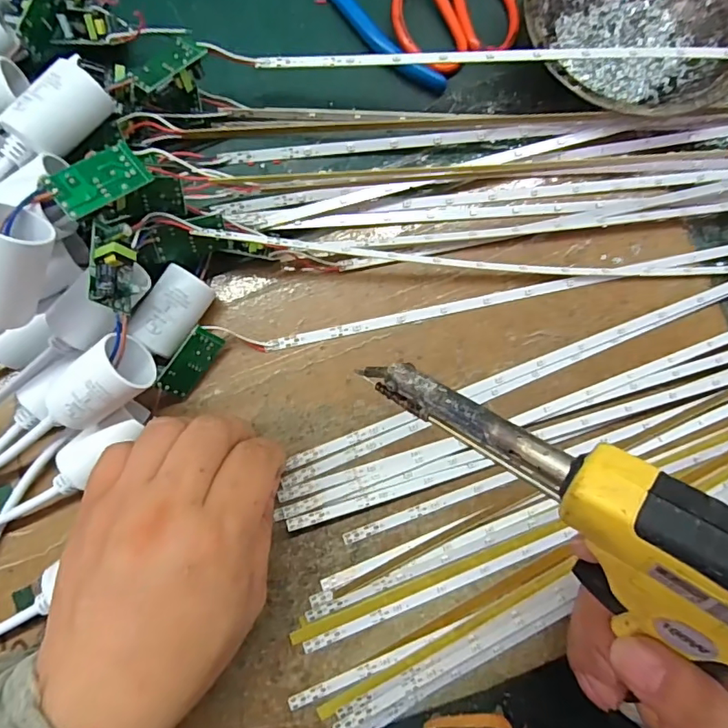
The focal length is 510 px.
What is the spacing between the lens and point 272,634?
265mm

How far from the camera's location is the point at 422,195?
298 millimetres

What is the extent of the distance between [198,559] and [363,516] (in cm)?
10.6

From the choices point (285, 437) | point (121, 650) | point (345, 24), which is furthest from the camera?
point (345, 24)

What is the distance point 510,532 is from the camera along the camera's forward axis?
0.274 m

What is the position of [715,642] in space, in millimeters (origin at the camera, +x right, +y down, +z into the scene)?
(119, 95, 175)

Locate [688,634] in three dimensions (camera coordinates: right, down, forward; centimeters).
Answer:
(11.5, 9.6, 18.3)

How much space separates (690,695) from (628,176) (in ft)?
0.856

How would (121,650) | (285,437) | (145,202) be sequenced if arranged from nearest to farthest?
(121,650) → (145,202) → (285,437)

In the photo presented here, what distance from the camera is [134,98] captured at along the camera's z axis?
27.5 centimetres

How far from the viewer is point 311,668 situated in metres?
0.264

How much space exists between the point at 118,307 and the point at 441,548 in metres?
0.198

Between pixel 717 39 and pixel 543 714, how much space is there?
38.6 centimetres

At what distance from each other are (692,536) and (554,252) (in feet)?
0.596

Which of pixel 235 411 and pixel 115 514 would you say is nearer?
pixel 115 514

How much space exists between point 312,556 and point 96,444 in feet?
0.400

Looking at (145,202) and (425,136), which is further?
(425,136)

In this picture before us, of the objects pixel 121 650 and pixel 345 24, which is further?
pixel 345 24

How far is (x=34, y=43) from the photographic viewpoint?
0.914 feet

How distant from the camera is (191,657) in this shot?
0.622ft

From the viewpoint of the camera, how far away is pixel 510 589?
0.273 metres

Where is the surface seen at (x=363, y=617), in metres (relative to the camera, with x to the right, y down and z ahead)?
(-0.001, 0.132, 0.267)

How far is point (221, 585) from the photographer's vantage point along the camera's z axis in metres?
0.193
